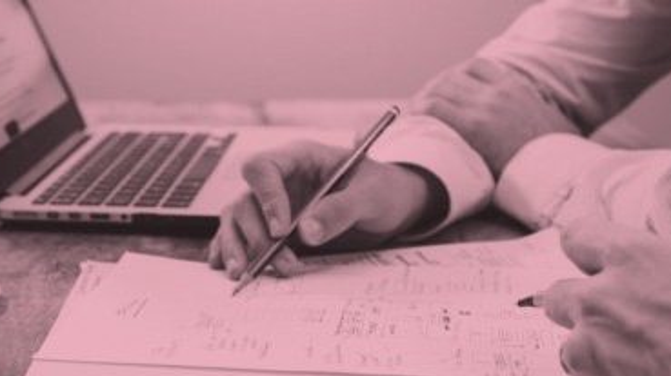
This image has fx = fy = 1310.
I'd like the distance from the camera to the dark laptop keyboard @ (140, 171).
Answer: about 83.7 centimetres
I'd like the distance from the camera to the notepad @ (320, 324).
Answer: about 63.7 centimetres
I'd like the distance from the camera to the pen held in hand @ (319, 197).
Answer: about 71.6 centimetres
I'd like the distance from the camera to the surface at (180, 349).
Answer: about 61.4 centimetres
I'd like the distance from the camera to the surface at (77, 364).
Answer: about 61.1 centimetres
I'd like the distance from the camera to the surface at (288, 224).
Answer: about 71.0 centimetres
